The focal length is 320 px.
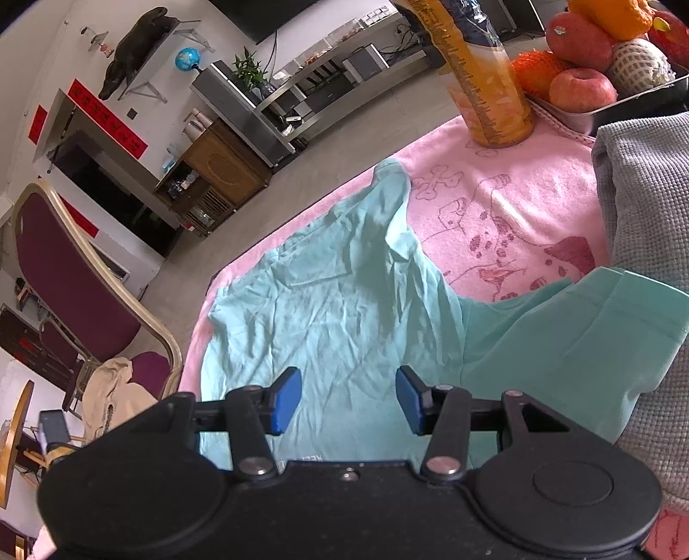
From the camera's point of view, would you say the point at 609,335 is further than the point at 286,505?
Yes

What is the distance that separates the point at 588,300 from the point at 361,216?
29.6 centimetres

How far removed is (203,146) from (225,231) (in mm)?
679

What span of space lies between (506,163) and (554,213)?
0.344 feet

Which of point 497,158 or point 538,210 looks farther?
point 497,158

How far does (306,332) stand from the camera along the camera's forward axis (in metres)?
0.345

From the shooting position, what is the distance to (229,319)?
45.5 cm

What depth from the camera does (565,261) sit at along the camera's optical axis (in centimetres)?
20.7

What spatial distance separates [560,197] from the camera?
23.8cm

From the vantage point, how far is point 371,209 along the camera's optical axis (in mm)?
384

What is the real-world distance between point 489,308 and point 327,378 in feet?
0.513

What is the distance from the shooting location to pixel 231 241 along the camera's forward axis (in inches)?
80.20

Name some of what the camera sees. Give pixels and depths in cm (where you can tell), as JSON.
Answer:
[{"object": "pink blanket", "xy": [495, 207], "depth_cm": 28.2}, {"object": "orange bottle", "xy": [487, 82], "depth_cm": 26.3}, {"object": "maroon chair", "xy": [73, 276]}, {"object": "fruit tray", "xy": [603, 110]}]

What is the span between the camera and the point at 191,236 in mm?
2952

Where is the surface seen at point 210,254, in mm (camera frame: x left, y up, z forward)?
(1048, 312, 2210)

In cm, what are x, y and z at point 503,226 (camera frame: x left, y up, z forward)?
(-14.0, 6.5, 26.5)

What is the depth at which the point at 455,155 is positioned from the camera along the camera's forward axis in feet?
1.216
